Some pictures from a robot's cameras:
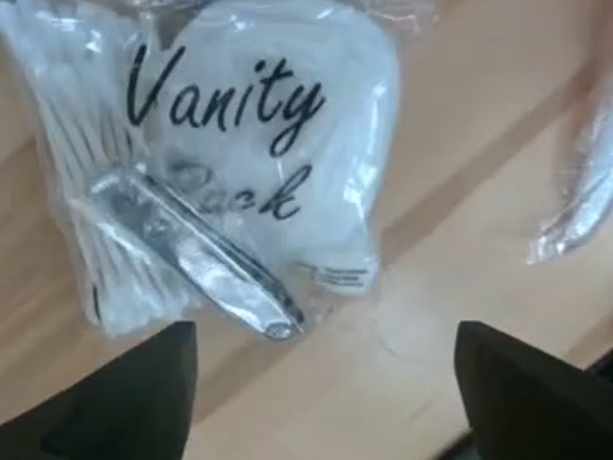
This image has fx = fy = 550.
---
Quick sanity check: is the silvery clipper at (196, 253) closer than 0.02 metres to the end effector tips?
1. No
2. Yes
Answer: 1.
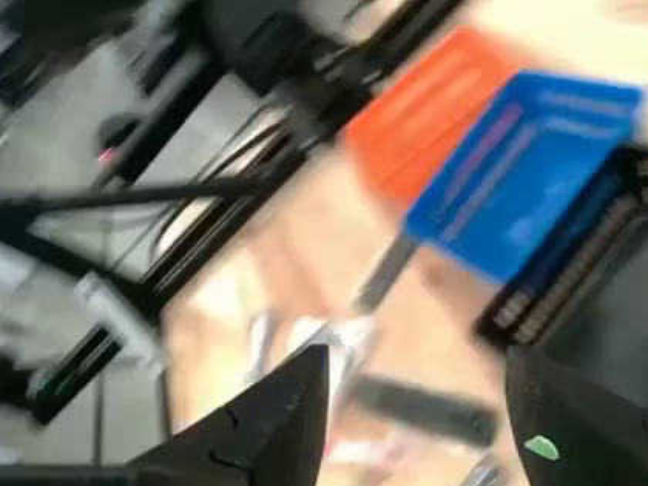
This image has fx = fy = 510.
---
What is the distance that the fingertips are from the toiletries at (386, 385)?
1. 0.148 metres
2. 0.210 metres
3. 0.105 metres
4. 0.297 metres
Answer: 4.
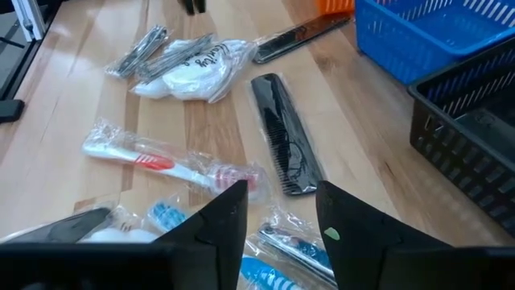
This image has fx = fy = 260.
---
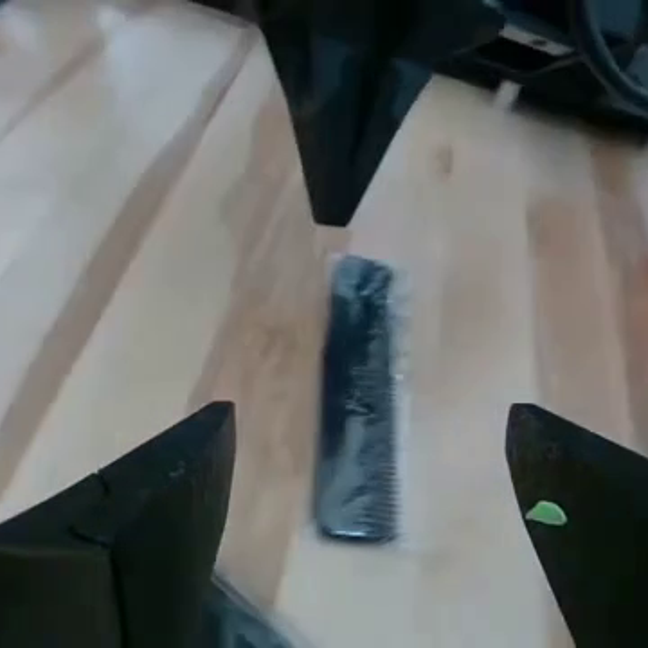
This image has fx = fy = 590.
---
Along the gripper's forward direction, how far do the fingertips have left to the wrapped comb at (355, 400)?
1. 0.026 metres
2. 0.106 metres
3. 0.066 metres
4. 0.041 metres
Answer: 2.
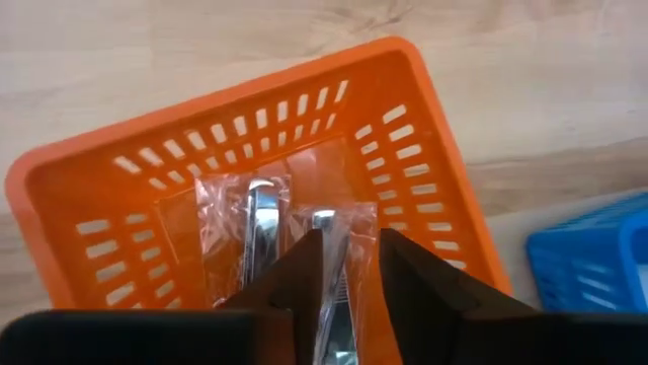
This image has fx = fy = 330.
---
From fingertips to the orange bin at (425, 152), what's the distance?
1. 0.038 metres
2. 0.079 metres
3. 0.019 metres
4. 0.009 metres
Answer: 1.
